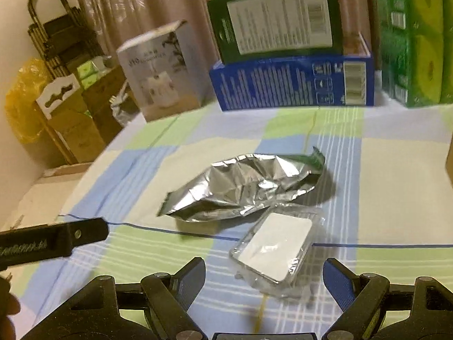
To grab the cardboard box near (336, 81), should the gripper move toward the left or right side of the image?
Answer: Right.
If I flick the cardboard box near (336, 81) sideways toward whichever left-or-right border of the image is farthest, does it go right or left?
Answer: Left.
